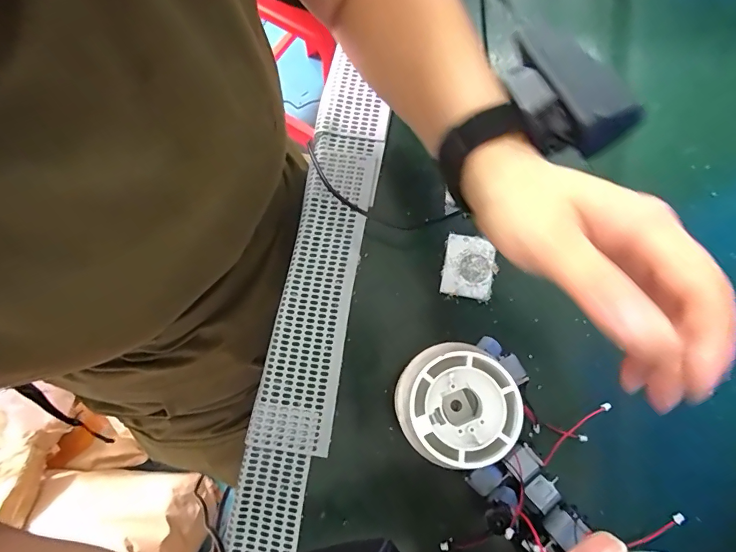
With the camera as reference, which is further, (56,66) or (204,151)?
(204,151)

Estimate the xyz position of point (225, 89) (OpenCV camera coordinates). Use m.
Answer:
(-0.070, -0.092, 0.206)

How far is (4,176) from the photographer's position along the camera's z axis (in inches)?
6.03

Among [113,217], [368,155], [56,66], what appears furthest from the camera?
[368,155]

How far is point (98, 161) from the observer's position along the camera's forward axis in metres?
0.18

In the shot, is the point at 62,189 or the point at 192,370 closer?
the point at 62,189

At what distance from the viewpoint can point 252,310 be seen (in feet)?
1.13

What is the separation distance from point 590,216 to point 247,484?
0.836 ft

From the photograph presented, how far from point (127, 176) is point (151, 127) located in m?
0.02

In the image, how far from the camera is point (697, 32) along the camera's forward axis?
0.36m

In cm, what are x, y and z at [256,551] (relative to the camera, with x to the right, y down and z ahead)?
(-7.1, 17.4, 26.4)

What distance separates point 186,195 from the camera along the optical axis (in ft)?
0.69

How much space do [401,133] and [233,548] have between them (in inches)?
12.71

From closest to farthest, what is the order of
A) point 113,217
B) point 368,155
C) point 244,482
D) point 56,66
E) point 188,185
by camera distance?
point 56,66, point 113,217, point 188,185, point 244,482, point 368,155

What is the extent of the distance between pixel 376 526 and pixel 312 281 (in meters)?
0.17

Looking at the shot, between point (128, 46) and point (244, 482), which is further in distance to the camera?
point (244, 482)

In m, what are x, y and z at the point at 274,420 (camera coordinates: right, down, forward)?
(-0.063, 0.098, 0.283)

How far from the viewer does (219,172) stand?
0.721ft

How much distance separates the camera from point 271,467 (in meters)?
0.28

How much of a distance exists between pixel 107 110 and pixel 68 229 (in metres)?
0.05

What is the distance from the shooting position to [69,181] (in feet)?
0.56

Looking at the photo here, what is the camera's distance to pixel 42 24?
14.6cm
